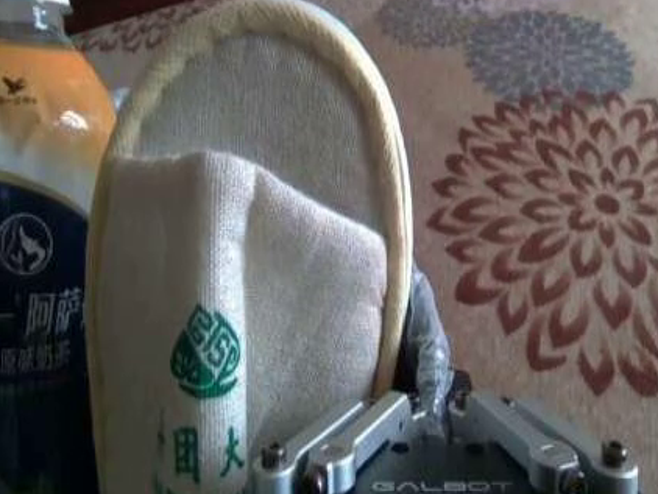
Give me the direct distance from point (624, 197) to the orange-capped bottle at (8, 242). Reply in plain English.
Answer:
Measured in 3D, the distance from point (624, 197) to the orange-capped bottle at (8, 242) is 32.1 in.
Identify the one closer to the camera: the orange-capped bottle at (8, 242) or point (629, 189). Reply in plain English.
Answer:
Of the orange-capped bottle at (8, 242) and point (629, 189), the lower depth value goes to the orange-capped bottle at (8, 242).
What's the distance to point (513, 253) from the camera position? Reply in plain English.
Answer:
The distance between the lens and point (513, 253) is 28.7 in.
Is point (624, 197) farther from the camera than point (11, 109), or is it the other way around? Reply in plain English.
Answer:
Between point (11, 109) and point (624, 197), the one that lies farther from the camera is point (624, 197).
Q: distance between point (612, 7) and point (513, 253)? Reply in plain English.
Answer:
The actual distance between point (612, 7) and point (513, 253) is close to 28.8 in.
